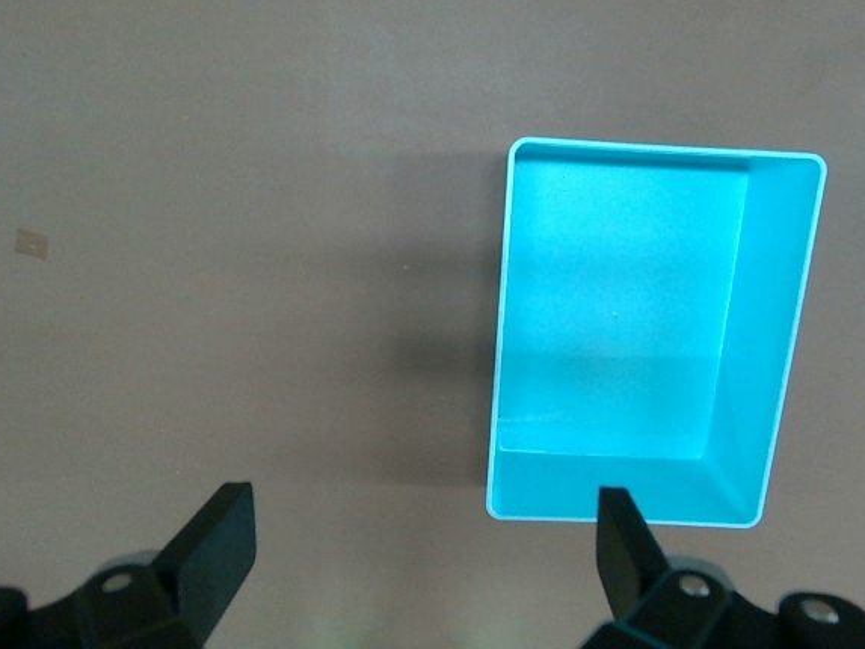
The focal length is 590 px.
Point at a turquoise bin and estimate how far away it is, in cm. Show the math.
Pixel: (655, 264)
Edge pixels: (499, 326), (793, 344)
Span in pixels = √((793 - 499)² + (344 - 326)²) = 295 px
Actual span ≈ 25.3 cm
Distance = focal length × actual span / span in pixels = 590 × 25.3 / 295 = 50.6 cm
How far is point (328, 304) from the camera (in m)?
0.559
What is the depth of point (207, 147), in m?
0.525
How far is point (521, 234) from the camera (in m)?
0.545
